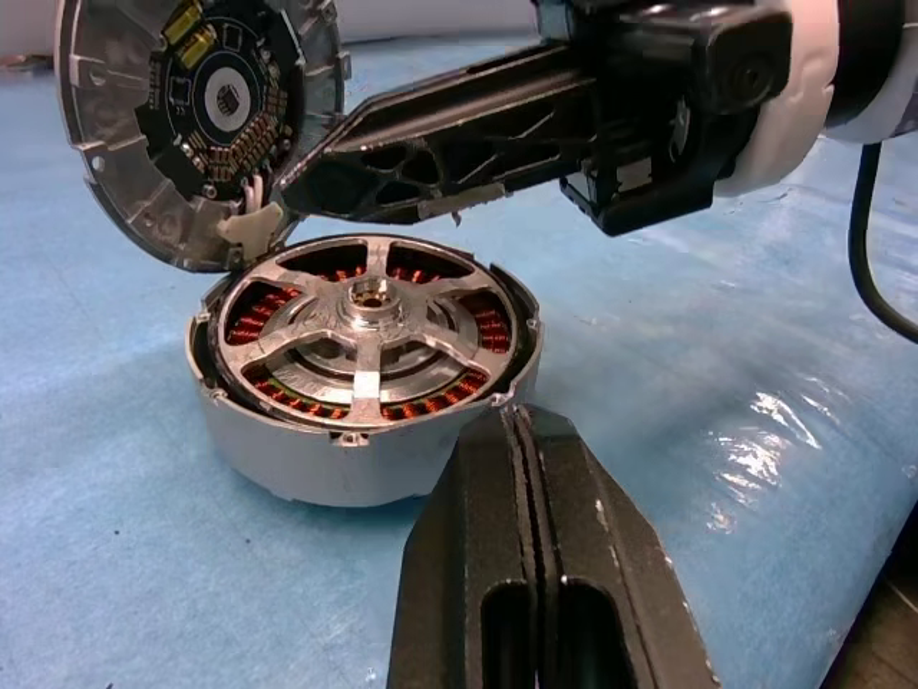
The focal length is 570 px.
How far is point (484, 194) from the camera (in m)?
0.13
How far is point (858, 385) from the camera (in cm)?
22.5
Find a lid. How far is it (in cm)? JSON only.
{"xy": [194, 121], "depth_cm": 13.8}
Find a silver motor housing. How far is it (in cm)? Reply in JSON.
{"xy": [337, 452], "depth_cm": 13.1}
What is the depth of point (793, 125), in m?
0.13
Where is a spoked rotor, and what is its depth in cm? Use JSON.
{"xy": [366, 323], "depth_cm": 15.1}
